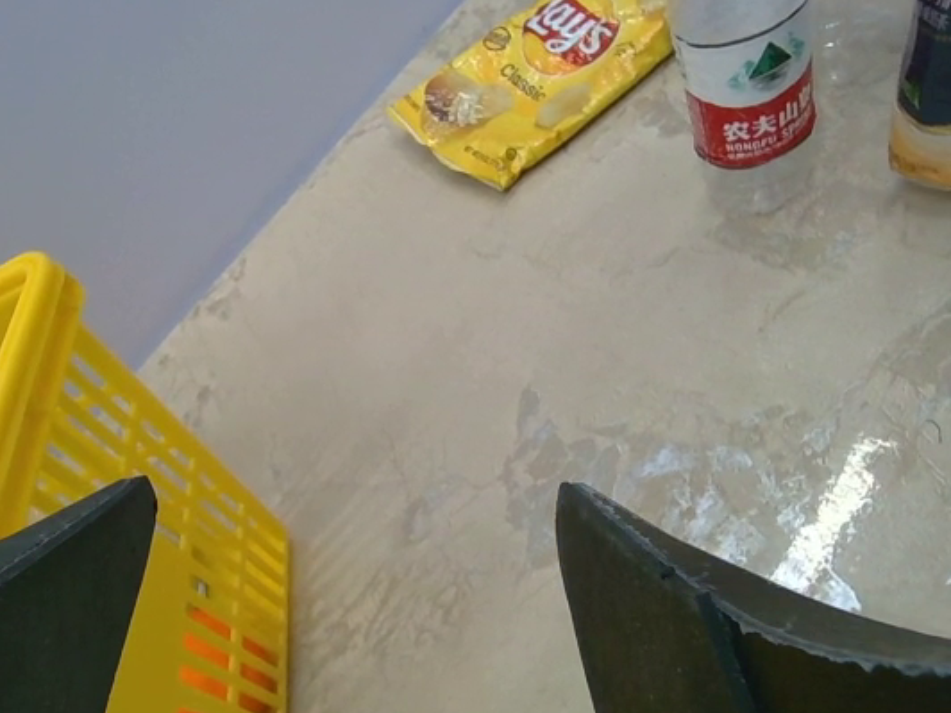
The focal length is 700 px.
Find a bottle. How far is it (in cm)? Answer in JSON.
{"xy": [739, 2], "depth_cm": 32.2}
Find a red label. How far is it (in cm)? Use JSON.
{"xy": [739, 138], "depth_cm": 37.9}
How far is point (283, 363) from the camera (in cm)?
56.3
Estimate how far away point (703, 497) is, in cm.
35.4
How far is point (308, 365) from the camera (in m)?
0.548
